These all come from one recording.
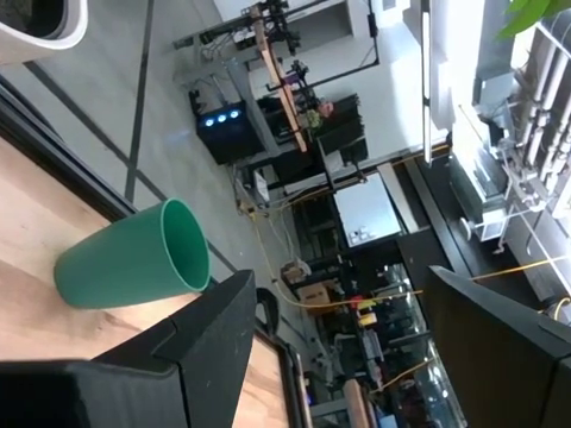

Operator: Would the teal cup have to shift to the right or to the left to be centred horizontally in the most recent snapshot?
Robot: right
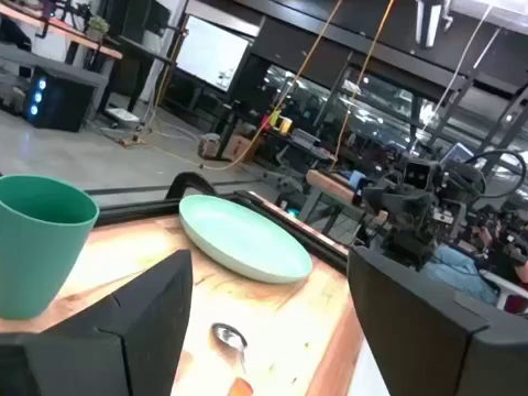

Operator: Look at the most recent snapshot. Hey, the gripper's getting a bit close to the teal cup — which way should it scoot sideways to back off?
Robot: right
